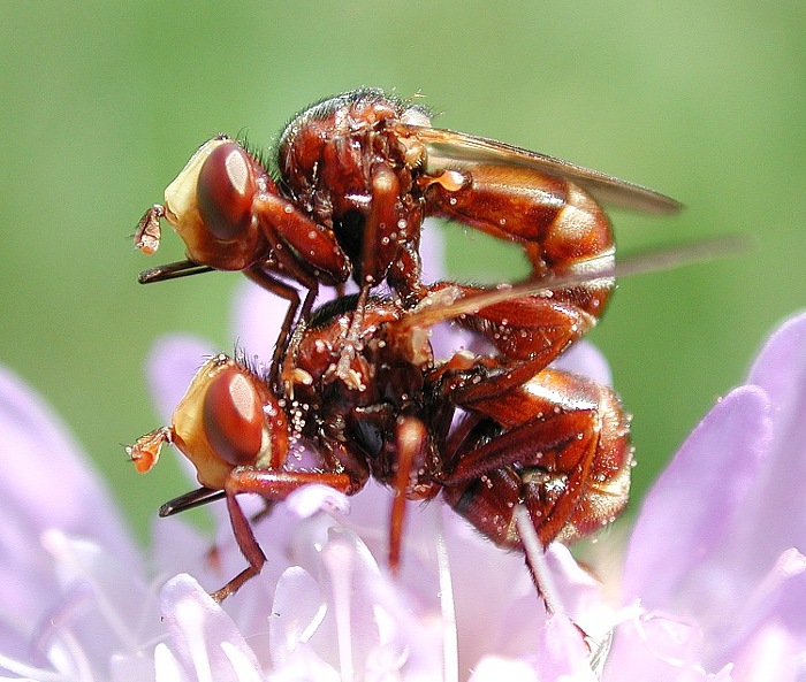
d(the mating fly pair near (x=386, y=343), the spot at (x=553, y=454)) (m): 0.004
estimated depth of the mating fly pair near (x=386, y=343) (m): 0.041
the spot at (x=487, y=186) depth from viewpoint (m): 0.042
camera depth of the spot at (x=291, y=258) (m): 0.041
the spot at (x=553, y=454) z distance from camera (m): 0.041
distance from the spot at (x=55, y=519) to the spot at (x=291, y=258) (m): 0.012
